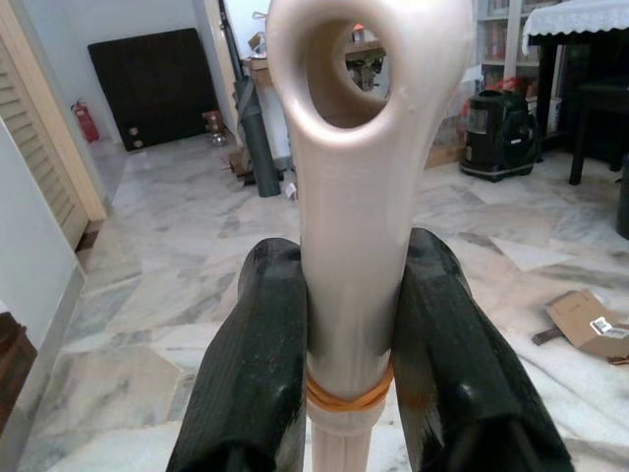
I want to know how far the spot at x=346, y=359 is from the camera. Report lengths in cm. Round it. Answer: 9 cm
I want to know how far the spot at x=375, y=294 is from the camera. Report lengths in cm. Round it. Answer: 8 cm
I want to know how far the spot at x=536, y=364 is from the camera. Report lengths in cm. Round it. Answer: 103 cm
